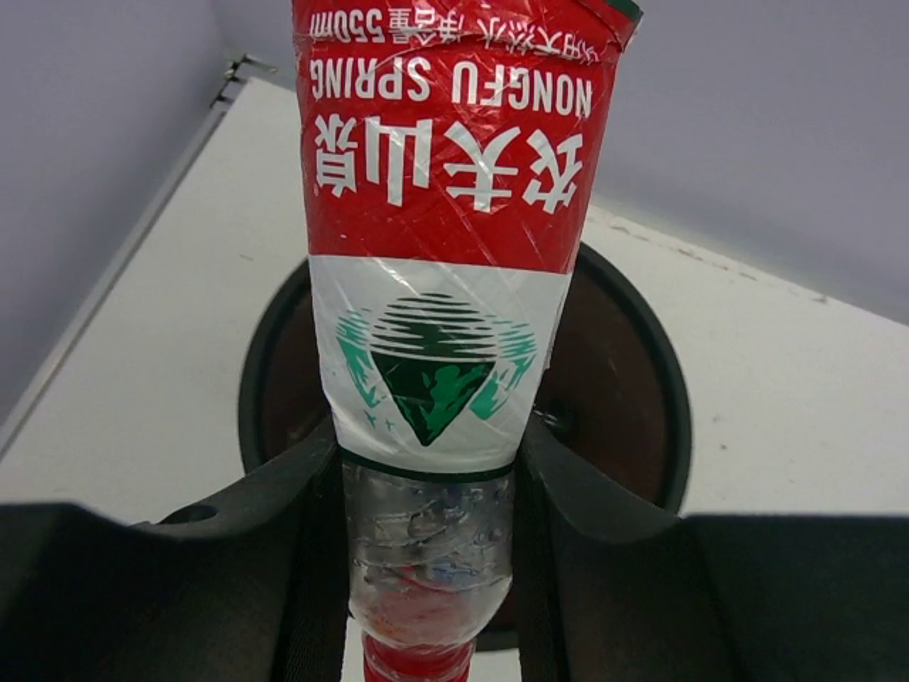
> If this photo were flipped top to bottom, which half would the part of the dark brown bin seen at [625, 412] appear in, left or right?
Right
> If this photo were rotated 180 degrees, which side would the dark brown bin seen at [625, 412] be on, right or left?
Left
